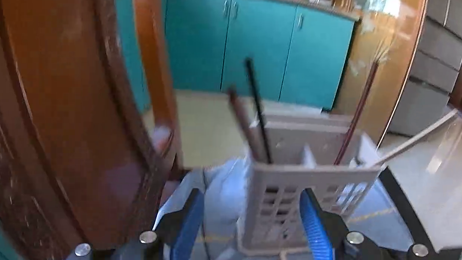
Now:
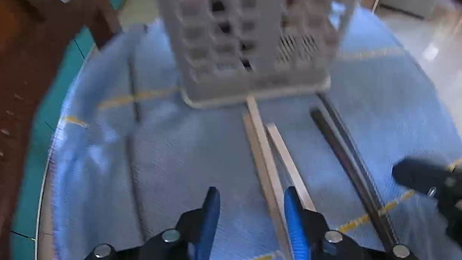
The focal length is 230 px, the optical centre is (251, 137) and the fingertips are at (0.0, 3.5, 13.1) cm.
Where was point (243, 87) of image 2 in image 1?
[279, 245]
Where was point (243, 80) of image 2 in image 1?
[280, 242]
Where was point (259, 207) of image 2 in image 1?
out of view
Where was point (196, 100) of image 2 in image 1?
[247, 249]
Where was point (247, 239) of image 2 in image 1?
out of view
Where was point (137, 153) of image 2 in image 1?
out of view
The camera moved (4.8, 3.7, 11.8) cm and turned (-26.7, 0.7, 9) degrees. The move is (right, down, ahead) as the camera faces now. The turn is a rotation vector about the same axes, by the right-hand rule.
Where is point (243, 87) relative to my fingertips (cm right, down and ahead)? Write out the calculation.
Same point in image 1: (279, 245)
Lens distortion: too large to triangulate
Depth by eye ≈ 16.8 cm
Right of the camera = (x - centre x) × depth / focal length = (243 - 251) × 16.8 / 230 = -0.6 cm
Down from the camera = (y - centre y) × depth / focal length = (87 - 137) × 16.8 / 230 = -3.7 cm
From the fingertips = (right, down, depth) - fingertips = (-0.6, -3.7, 16.8) - (0.0, 3.5, 13.1) = (-0.6, -7.2, 3.7) cm
Would the fingertips close on that exact spot? no
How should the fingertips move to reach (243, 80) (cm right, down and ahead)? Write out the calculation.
Same point in image 1: (280, 242)
Lens distortion: too large to triangulate
Depth by eye ≈ 16.0 cm
Right of the camera = (x - centre x) × depth / focal length = (243 - 251) × 16.0 / 230 = -0.6 cm
Down from the camera = (y - centre y) × depth / focal length = (80 - 137) × 16.0 / 230 = -4.0 cm
From the fingertips = (right, down, depth) - fingertips = (-0.6, -4.0, 16.0) - (0.0, 3.5, 13.1) = (-0.6, -7.5, 2.9) cm
Would the fingertips close on that exact spot? no
